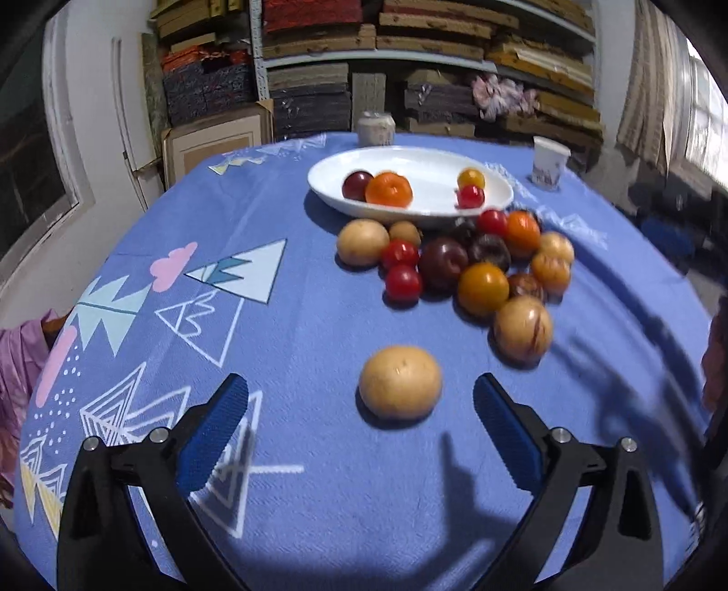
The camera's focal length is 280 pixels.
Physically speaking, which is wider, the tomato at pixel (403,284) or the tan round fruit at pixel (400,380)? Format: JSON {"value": "tan round fruit"}
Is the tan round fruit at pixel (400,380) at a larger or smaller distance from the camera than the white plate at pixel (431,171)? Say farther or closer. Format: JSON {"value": "closer"}
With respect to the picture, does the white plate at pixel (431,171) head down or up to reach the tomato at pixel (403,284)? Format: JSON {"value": "down"}
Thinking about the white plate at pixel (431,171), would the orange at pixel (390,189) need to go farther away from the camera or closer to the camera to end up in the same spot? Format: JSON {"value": "farther"}
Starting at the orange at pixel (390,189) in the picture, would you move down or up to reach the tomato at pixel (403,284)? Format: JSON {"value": "down"}
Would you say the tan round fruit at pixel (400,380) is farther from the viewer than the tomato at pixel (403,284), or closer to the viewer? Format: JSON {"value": "closer"}
